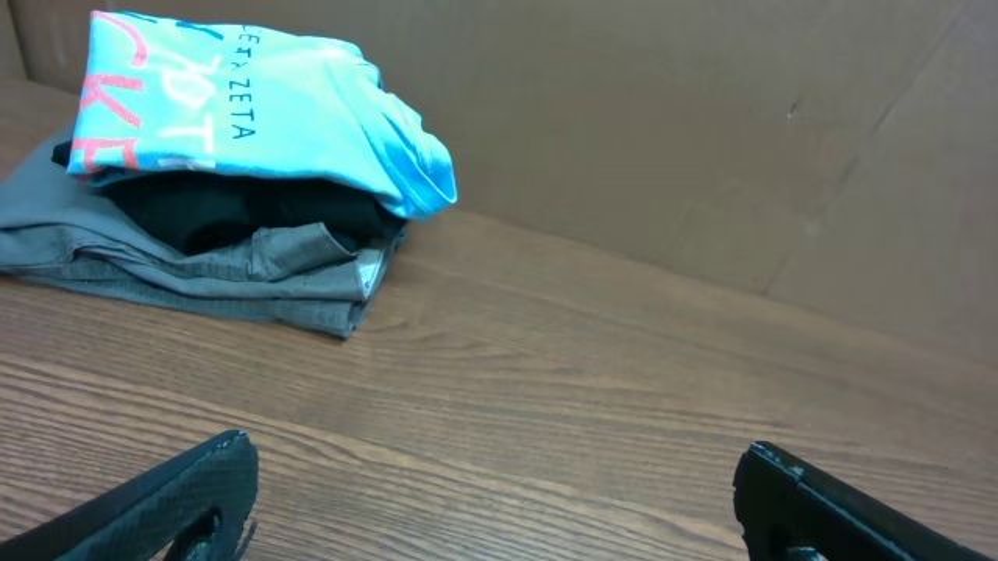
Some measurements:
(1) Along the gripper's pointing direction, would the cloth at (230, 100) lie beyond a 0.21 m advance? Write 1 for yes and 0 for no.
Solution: 1
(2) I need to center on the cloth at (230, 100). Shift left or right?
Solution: left
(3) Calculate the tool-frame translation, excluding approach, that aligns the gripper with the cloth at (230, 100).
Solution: left: 0.184 m; up: 0.032 m
